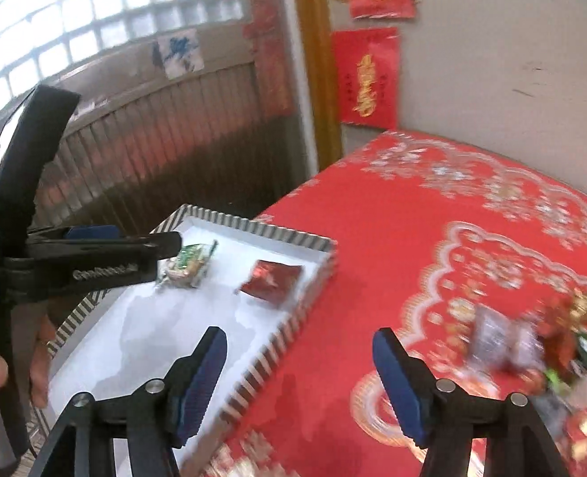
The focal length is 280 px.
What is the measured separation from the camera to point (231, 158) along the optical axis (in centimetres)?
55.7

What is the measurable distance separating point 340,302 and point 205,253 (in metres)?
0.15

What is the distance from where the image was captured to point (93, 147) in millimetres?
330

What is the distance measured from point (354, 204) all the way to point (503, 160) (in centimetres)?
38.5

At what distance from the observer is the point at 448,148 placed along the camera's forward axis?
48.2 cm

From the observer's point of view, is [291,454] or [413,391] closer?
[413,391]

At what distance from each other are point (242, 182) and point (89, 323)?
0.44m

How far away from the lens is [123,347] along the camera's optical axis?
0.23m

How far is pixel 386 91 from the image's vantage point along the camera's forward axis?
548mm

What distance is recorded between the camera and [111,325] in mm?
254

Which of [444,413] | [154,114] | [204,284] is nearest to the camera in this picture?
[444,413]

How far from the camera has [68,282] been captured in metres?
0.09

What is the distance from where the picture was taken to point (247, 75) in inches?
19.66

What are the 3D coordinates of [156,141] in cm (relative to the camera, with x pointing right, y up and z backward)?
(-23.8, 17.4, -41.5)

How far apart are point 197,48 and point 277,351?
50.0 cm

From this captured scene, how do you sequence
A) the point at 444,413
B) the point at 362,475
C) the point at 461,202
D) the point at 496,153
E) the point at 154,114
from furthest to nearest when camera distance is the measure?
the point at 496,153 → the point at 154,114 → the point at 461,202 → the point at 362,475 → the point at 444,413

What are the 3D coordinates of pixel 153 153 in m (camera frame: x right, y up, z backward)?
(-0.245, 0.153, -0.420)

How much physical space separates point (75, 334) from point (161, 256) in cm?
20.2

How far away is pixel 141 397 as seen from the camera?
0.06m

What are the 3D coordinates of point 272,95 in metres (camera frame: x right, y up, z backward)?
(-0.050, 0.333, -0.573)

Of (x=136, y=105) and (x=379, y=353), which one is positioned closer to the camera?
(x=379, y=353)

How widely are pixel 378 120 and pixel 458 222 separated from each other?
401 millimetres

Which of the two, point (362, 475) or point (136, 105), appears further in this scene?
point (136, 105)
